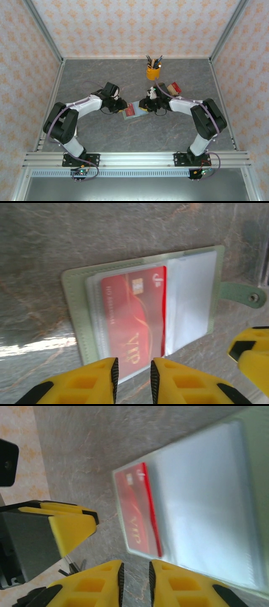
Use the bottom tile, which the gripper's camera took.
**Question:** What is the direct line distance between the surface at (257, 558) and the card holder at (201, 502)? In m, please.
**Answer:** roughly 0.047 metres

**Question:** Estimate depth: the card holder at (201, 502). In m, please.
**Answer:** roughly 0.117 metres

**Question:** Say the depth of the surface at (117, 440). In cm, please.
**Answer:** roughly 18.2 centimetres

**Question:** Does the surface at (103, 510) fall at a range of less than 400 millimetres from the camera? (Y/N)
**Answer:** Y

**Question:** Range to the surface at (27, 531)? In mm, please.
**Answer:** roughly 124 millimetres

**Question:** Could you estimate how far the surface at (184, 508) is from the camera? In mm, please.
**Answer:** roughly 130 millimetres

